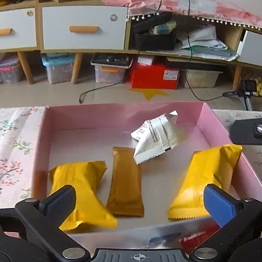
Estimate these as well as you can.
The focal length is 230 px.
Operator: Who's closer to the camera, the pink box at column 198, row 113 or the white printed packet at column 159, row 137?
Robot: white printed packet
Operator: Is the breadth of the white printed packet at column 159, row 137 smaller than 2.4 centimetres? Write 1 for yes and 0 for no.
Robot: 0
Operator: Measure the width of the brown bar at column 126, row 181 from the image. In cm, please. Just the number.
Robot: 3.6
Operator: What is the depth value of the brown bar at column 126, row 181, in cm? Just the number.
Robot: 26.0
